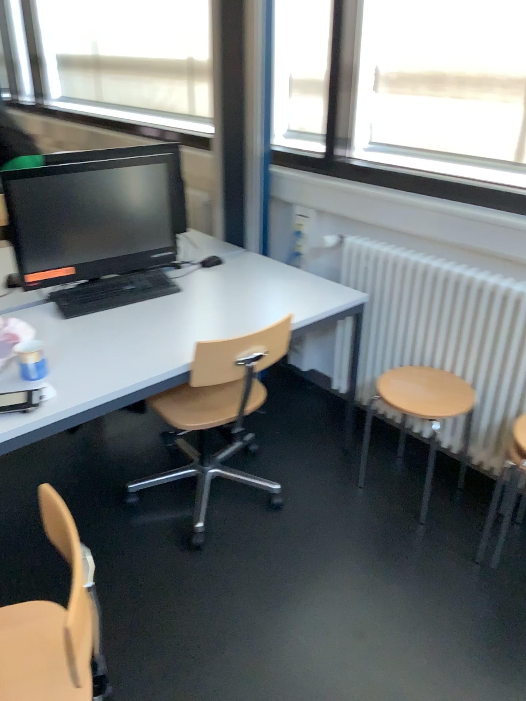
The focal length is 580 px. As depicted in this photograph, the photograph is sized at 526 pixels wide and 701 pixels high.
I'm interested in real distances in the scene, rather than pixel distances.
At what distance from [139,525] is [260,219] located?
58.0 inches

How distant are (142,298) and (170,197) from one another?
40 cm

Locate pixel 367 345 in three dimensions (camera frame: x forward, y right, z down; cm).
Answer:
(252, 46, 1)

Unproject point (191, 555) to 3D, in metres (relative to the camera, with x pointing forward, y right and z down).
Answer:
(1.99, -0.24, 0.73)

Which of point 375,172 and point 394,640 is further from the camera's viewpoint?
point 375,172

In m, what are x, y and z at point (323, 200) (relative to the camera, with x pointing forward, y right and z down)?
(2.55, 0.27, -0.63)

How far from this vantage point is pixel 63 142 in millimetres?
3816

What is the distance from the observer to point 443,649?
1687 mm

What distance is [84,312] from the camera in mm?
2016

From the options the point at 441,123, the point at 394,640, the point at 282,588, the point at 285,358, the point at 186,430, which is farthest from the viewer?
the point at 285,358

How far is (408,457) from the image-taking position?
2.47m

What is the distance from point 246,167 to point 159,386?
1.19m

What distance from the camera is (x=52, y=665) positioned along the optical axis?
1.20 m

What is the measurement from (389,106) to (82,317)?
5.14 ft

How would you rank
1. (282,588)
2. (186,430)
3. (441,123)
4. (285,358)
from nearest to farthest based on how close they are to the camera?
(282,588) < (186,430) < (441,123) < (285,358)

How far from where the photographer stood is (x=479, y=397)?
2.17 m

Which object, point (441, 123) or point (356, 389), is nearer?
point (441, 123)

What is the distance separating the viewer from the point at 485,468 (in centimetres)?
215

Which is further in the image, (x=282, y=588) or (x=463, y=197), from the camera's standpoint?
(x=463, y=197)

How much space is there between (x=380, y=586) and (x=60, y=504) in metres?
1.16

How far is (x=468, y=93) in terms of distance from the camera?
2195 mm

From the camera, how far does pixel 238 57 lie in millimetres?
2342

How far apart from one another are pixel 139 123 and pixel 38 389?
2687 millimetres
